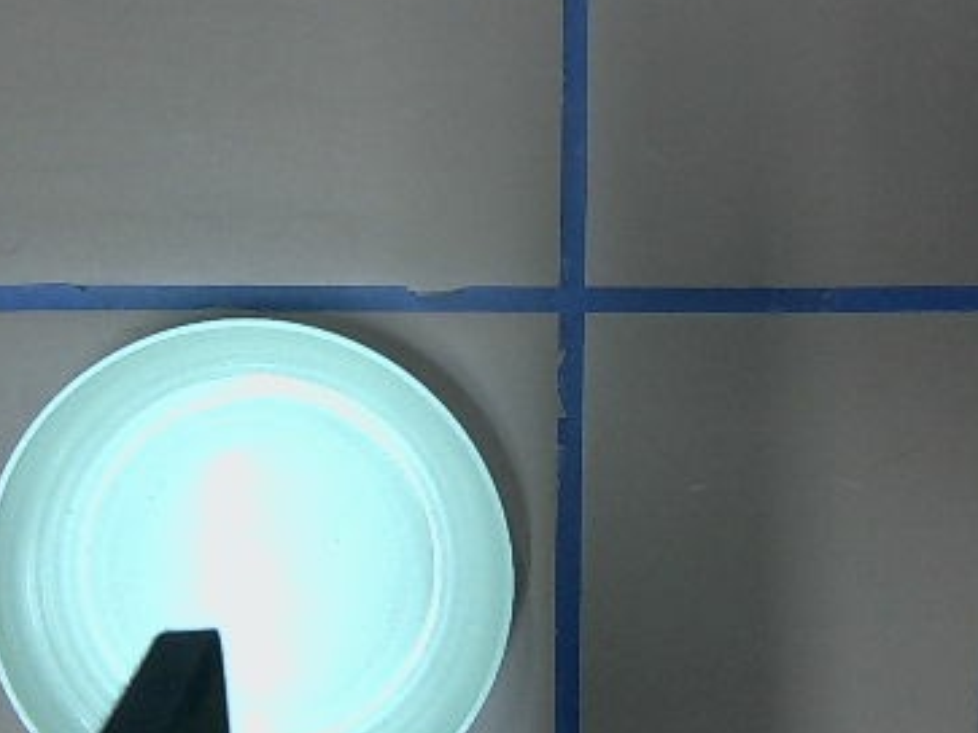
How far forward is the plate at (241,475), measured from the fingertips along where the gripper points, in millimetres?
313 millimetres.
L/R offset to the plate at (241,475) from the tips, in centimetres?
12.2 centimetres left.
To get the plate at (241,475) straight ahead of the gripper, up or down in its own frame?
Down.
